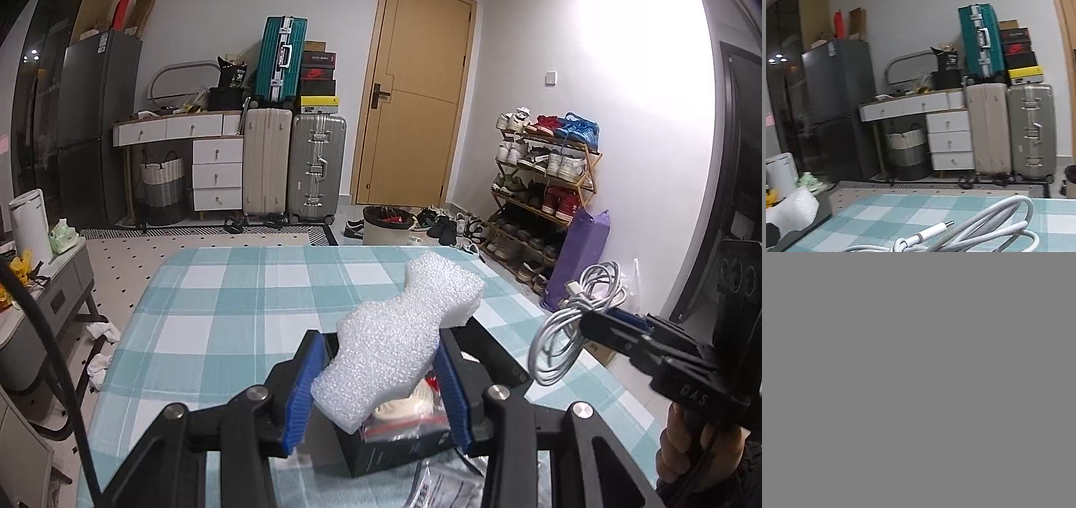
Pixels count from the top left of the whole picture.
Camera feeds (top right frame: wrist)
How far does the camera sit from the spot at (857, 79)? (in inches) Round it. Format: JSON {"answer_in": 98}
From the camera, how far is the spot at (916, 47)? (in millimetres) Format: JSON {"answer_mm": 2485}
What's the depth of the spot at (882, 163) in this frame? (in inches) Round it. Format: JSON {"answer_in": 98}
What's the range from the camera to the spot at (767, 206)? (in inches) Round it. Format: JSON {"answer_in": 35}
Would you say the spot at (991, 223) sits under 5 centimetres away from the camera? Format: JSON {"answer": false}
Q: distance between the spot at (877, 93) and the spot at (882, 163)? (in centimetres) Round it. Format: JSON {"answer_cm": 77}
